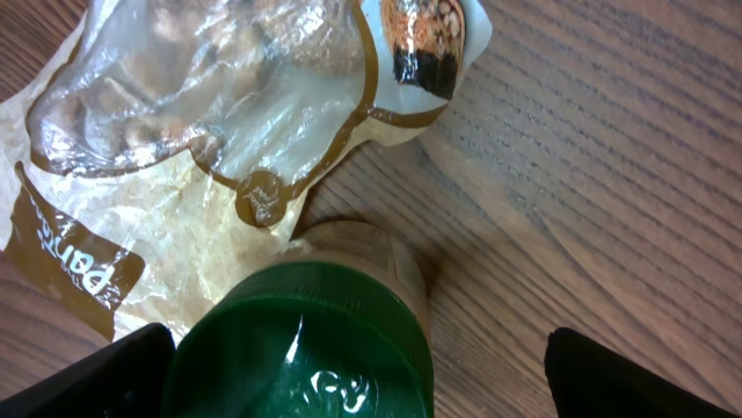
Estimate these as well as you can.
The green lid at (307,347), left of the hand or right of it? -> Left.
